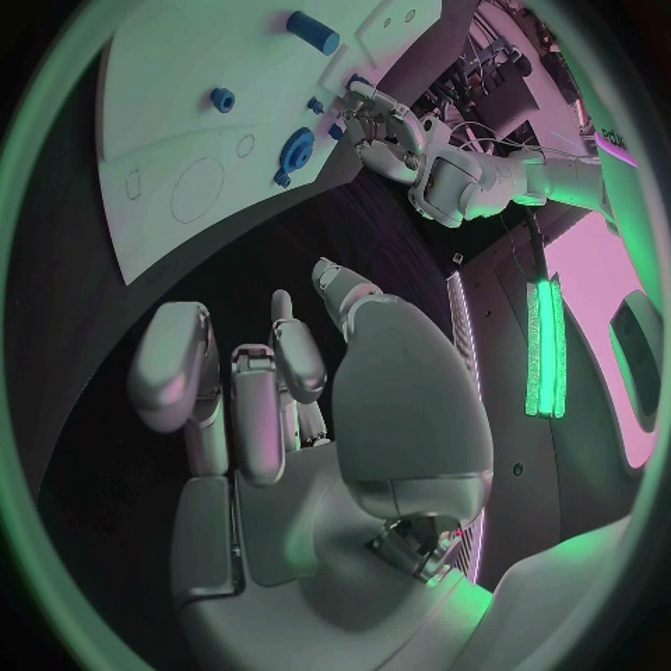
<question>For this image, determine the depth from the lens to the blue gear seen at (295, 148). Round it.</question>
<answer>It's about 8 in away.</answer>
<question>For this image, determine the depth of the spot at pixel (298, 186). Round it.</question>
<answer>It's about 14 in away.</answer>
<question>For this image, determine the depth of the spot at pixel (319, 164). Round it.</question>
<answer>It's about 13 in away.</answer>
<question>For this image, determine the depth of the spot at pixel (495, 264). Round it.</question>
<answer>It's about 70 in away.</answer>
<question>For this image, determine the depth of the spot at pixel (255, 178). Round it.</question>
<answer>It's about 8 in away.</answer>
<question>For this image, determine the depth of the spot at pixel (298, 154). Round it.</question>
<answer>It's about 9 in away.</answer>
